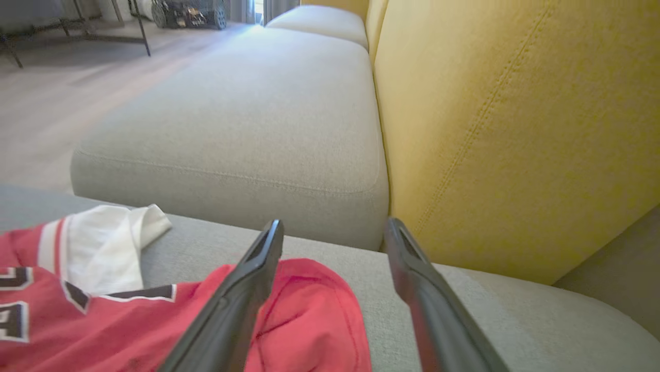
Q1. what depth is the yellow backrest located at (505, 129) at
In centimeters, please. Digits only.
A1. 26

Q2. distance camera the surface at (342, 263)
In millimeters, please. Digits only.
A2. 265

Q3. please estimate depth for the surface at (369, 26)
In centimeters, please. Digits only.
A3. 153

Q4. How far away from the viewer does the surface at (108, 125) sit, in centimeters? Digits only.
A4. 42

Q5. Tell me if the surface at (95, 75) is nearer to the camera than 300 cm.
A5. yes

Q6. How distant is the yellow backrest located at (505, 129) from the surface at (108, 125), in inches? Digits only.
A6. 23

